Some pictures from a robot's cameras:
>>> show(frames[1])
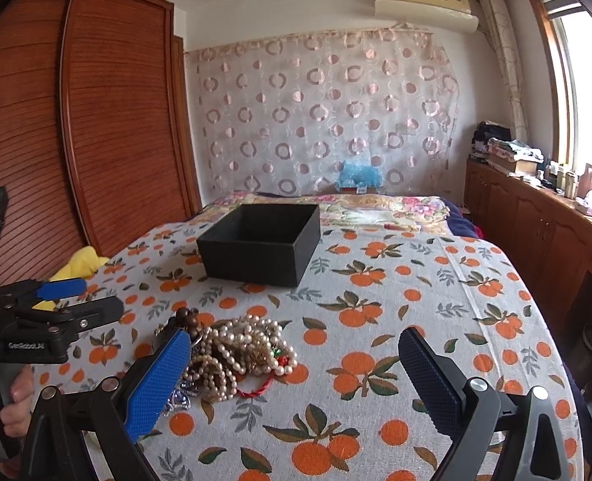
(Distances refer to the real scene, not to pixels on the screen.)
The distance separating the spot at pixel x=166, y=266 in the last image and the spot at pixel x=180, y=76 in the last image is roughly 2.29 m.
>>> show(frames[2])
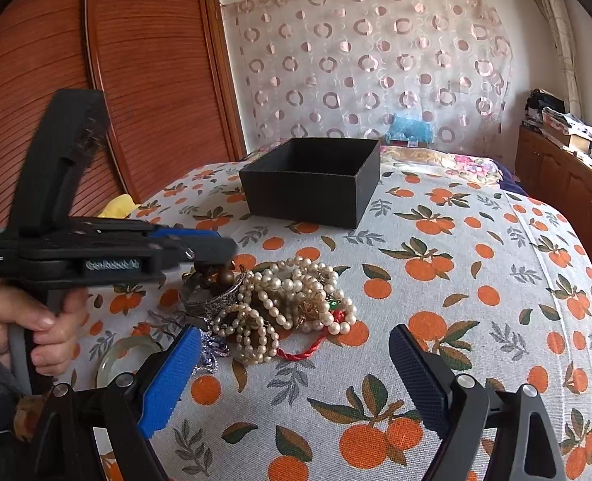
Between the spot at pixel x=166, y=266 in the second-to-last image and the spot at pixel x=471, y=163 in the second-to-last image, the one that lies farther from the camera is the spot at pixel x=471, y=163 in the second-to-last image.
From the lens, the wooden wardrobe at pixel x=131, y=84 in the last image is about 0.70 m away.
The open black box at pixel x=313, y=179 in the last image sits 0.23 m from the camera.
